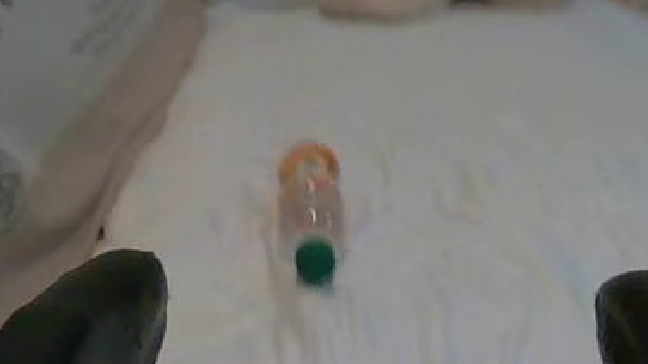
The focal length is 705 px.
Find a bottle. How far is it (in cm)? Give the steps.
Location: (311, 208)
Opposite edges: (278, 214), (343, 214)
Size in the image = 343 - 278 = 65 px
Real size: about 5.3 cm
Distance = focal length * real size / size in the image = 705 * 5.3 / 65 = 57.5 cm
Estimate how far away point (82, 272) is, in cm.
9.4
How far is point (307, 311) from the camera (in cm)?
49.6
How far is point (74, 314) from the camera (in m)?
0.078
